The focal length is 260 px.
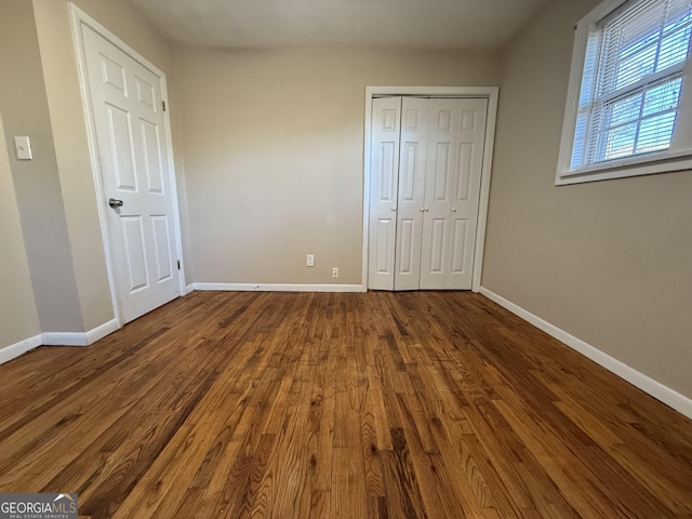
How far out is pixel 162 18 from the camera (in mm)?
2199

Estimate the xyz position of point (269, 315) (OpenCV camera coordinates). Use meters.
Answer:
(-0.66, 0.48, 2.29)

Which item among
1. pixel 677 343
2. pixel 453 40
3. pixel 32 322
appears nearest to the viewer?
pixel 677 343

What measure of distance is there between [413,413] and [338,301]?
157cm

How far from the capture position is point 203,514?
76 cm

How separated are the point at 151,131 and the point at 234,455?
8.74ft

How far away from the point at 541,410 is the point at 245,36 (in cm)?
348

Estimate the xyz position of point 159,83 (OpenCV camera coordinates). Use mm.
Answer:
(-1718, -1618, 2424)

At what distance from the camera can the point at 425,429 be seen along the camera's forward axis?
1.08 m

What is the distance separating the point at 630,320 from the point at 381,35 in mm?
2783

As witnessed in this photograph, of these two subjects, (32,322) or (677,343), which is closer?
(677,343)

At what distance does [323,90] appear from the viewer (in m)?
2.64

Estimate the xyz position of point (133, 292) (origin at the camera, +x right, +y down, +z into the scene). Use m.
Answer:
(-1.73, 0.27, 2.14)

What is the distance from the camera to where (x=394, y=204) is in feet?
9.29

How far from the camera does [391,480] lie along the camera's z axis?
869mm

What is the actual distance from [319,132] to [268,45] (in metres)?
0.91

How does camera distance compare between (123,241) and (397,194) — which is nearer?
(123,241)

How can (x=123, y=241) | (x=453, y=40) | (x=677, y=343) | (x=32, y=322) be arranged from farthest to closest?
(x=453, y=40), (x=123, y=241), (x=32, y=322), (x=677, y=343)

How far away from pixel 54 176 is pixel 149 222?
2.49 ft

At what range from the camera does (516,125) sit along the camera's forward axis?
238cm

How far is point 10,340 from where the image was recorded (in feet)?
5.16

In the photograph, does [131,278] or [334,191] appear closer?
[131,278]

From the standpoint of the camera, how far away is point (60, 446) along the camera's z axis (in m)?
0.99
